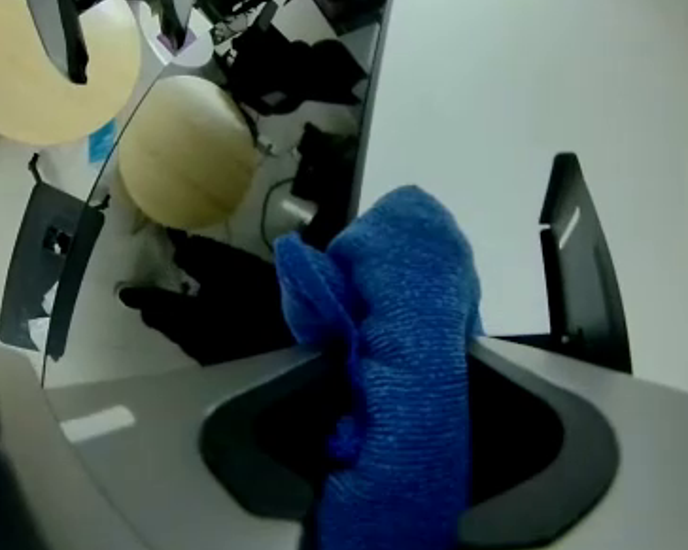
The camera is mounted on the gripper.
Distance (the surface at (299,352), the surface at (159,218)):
1.07 m
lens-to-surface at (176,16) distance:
0.12 m
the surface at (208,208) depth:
1.08 m
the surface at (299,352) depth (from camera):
0.09 m
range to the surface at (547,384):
0.06 m
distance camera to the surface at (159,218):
0.94 m
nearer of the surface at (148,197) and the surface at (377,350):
The surface at (377,350)
